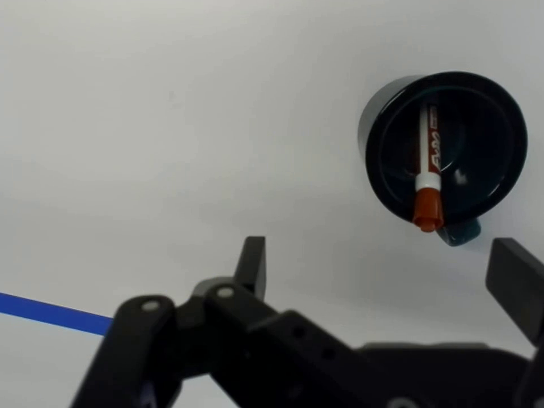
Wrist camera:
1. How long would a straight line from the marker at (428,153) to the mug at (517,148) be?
approx. 2.1 in
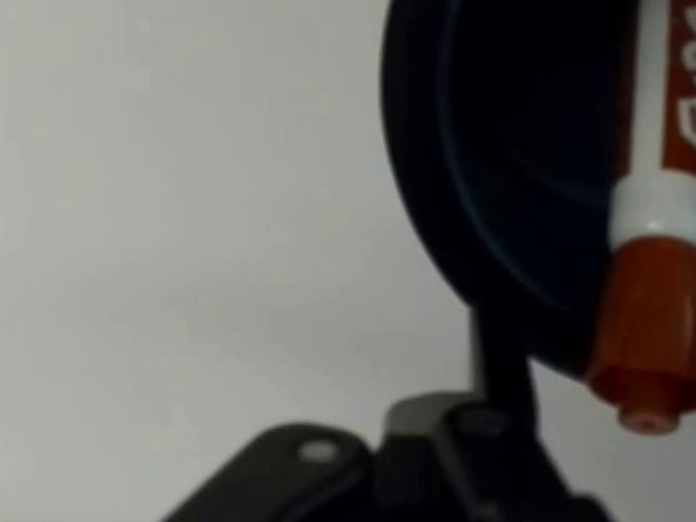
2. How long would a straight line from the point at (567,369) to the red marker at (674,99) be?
approx. 1.9 in
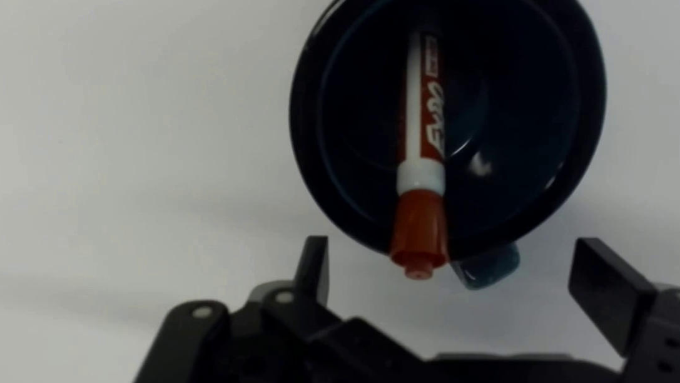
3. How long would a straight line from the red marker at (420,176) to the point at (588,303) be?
approx. 2.7 in
